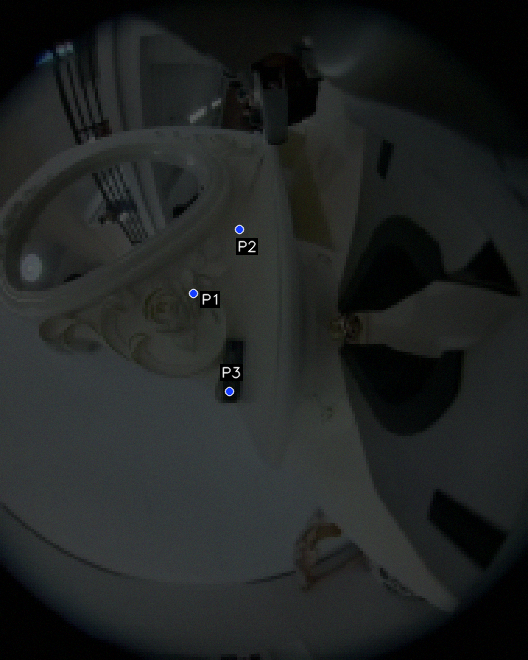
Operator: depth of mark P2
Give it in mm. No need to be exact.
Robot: 235 mm
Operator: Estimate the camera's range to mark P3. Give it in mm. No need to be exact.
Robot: 169 mm
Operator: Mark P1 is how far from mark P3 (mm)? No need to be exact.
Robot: 132 mm
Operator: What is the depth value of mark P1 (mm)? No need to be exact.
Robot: 192 mm
